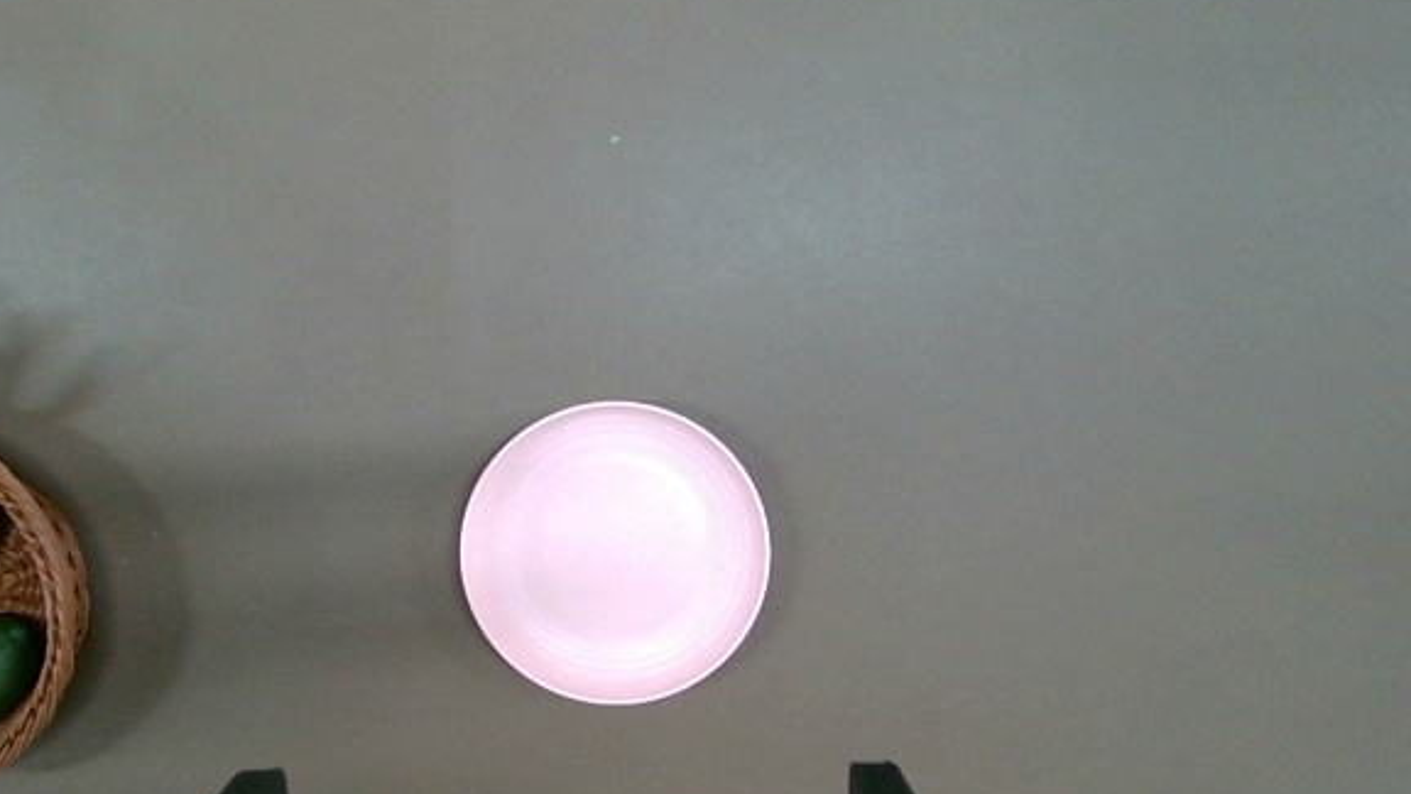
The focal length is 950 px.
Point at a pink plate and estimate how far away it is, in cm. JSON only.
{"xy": [613, 550], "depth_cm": 61.3}
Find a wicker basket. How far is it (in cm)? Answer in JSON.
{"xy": [35, 579], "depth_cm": 60.7}
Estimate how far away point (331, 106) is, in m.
0.594
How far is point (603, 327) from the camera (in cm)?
60.6
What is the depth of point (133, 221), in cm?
60.3
